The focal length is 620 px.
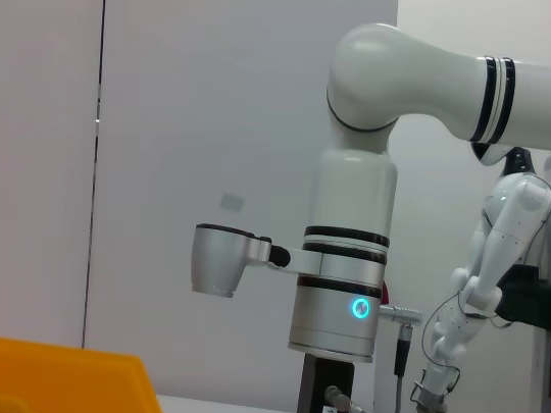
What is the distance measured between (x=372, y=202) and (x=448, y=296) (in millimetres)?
1856

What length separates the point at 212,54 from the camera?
85.6 centimetres

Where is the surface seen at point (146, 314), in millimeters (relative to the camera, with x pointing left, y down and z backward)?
(175, 147, -840)

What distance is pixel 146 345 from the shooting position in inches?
32.91

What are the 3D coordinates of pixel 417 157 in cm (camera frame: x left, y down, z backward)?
(-52.8, -18.2, -233.0)

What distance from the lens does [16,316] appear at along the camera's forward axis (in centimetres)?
70.2

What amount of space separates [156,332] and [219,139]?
0.909ft

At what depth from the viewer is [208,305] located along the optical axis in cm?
83.3

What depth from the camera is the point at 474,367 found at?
86.10 inches

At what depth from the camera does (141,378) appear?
0.50 meters

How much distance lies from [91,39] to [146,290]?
1.150ft

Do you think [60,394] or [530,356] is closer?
[60,394]

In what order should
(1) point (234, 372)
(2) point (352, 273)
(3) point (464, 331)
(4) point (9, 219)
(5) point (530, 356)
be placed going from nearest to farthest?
(2) point (352, 273)
(4) point (9, 219)
(1) point (234, 372)
(3) point (464, 331)
(5) point (530, 356)

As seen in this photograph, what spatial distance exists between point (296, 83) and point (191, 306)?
0.33 meters

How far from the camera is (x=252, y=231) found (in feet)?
2.74

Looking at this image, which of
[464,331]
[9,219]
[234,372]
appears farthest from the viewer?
[464,331]

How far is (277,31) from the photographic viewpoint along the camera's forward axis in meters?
0.85

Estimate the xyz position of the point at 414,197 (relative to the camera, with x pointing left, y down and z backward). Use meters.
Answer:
(-0.516, -0.034, -2.321)

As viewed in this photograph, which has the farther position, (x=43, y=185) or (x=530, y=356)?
(x=530, y=356)

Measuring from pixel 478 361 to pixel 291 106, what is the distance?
165.6 centimetres

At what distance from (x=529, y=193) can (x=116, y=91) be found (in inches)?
52.80

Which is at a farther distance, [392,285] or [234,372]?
[392,285]

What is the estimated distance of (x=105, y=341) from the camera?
2.761 ft
